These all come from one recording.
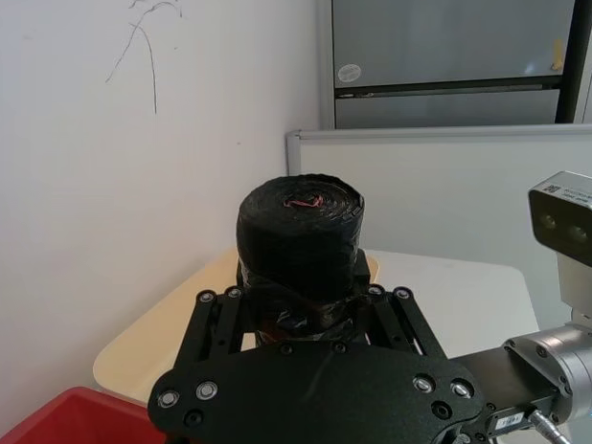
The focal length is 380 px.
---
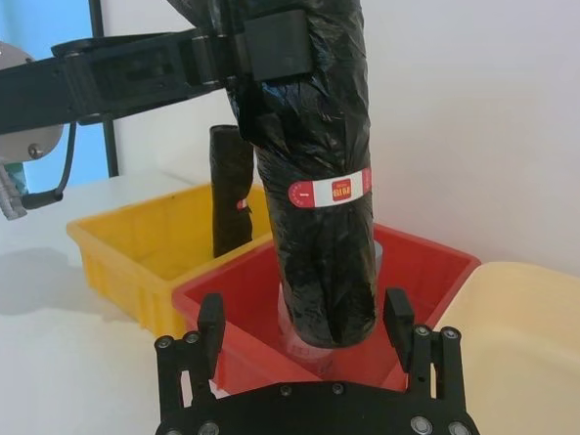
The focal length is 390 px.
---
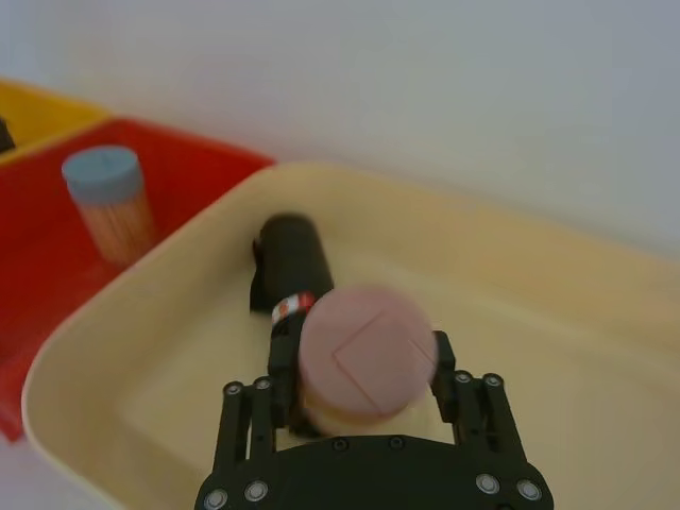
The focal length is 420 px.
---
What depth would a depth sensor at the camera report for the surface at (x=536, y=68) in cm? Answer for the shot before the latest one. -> Roughly 35.3 cm.
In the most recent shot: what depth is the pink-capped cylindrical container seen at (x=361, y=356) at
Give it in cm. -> Roughly 15.3 cm.
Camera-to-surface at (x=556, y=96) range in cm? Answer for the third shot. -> Roughly 26.6 cm.
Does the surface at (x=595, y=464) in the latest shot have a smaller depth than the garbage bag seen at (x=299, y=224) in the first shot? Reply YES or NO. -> NO.
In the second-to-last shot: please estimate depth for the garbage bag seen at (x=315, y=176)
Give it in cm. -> Roughly 14.0 cm.
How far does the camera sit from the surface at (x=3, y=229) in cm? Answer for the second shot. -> Roughly 51.4 cm.
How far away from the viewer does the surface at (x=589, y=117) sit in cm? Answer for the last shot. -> Roughly 26.3 cm.
